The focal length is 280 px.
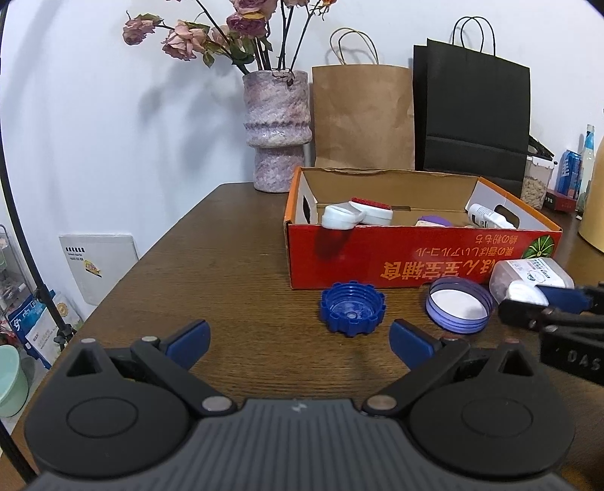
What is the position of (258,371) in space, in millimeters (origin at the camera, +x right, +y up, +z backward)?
(-31, -86, -190)

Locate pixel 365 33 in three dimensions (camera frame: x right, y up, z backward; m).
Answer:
(0.141, 0.470, -0.459)

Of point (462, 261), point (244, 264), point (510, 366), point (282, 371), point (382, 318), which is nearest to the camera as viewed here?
point (510, 366)

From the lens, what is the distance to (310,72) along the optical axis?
0.518m

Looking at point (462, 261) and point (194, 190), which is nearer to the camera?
point (462, 261)

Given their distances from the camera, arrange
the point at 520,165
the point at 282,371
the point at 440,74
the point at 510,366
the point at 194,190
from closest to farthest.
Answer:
the point at 510,366 → the point at 282,371 → the point at 440,74 → the point at 520,165 → the point at 194,190

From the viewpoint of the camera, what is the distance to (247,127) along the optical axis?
492mm

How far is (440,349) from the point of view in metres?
0.086

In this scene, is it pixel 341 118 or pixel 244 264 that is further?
pixel 341 118

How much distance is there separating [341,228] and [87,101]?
2.822ft

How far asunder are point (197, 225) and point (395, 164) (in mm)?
384

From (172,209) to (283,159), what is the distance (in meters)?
0.380

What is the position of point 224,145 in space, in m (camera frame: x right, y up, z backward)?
(-0.178, 0.252, -0.616)

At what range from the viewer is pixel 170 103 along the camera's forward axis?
57.1cm

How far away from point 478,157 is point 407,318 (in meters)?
0.424

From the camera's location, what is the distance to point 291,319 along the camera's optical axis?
23.8 centimetres

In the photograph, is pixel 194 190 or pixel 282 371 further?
pixel 194 190

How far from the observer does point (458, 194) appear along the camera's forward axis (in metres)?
0.438

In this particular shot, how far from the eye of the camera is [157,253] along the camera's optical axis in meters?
0.347

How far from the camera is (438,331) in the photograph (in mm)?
213

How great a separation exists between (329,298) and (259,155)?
0.383 meters

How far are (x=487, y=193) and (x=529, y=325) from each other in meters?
0.339

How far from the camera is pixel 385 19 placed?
17.08 inches
